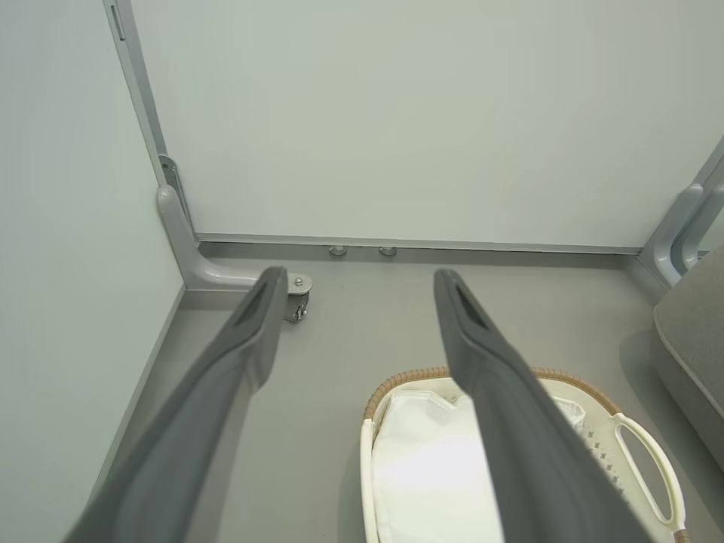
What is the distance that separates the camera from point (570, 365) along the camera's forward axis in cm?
63.5

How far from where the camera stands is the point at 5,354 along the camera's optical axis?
0.25 meters

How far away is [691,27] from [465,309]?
696 mm

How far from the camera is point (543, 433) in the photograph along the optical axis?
0.204 ft

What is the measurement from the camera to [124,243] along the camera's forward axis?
40.5 cm

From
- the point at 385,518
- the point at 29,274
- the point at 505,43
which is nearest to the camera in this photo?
the point at 29,274

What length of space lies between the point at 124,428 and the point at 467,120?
2.065 feet

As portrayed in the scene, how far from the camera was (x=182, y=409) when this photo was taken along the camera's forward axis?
0.213ft

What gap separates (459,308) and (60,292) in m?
0.36

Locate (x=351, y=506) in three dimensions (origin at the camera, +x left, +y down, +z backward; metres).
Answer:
(0.013, 0.290, -0.456)

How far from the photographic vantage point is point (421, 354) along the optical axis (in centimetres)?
62.4

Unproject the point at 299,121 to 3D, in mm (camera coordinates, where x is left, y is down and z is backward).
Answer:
(94, -230, -553)

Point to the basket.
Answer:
[643, 452]

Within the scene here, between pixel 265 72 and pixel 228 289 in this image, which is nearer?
pixel 265 72

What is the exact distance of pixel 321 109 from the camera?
543 millimetres

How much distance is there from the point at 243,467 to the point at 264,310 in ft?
1.56

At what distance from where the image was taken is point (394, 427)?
43.0cm

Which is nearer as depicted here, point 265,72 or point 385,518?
point 385,518
